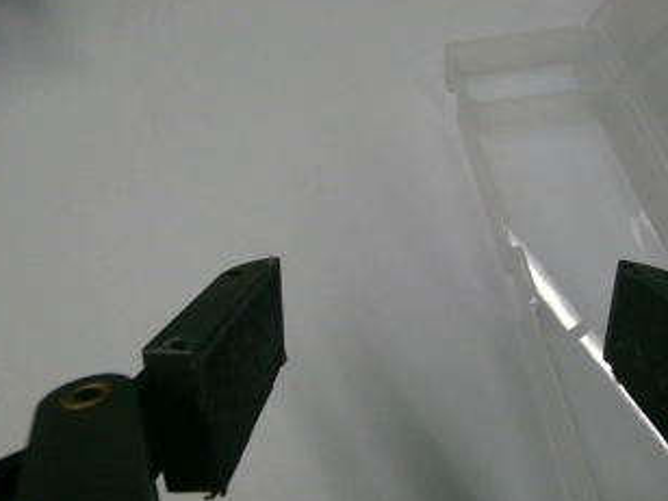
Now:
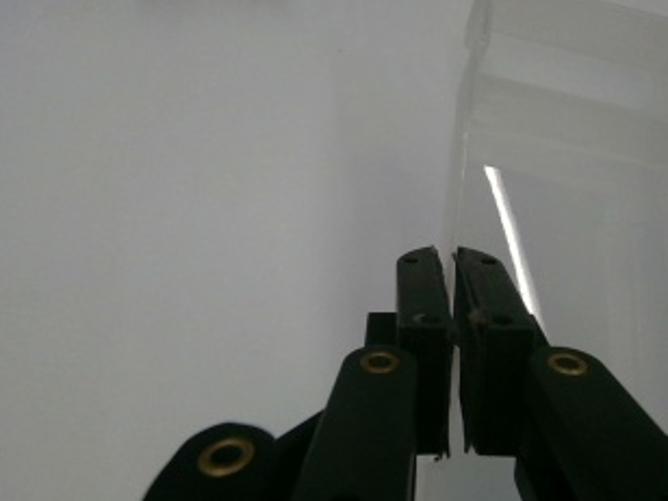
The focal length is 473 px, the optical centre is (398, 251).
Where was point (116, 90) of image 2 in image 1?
out of view
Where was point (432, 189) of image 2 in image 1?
[250, 145]
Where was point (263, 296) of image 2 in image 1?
[131, 275]
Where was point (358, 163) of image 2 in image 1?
[183, 150]
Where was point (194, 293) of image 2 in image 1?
[73, 295]
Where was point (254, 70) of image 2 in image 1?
[76, 114]
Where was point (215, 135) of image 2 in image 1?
[57, 174]
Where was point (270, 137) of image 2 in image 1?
[103, 159]
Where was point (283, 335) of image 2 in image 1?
[155, 296]
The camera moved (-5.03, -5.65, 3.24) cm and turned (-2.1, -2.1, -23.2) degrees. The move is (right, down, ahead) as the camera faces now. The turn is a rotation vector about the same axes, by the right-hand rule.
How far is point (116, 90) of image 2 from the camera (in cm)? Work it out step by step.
In image 1: out of view, so can't triangulate
Estimated depth ~ 19.8 cm
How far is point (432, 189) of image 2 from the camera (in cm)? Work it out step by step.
In image 1: (250, 145)
Lens distortion: small
With the camera's turn undone = (250, 145) rotated by (2.1, 2.1, 23.2) degrees = (324, 82)
Shift in x = 324 - 432 = -108 px
Pixels from centre = 324 - 398 = -74 px
Depth = (focal length * move right - pixels from centre * move ahead) / shift = (473 * (-5.03) - (-74) * 3.24) / (-108) = (-2379.19 - (-239.76)) / (-108) = -2139.43 / (-108) = 19.8 cm
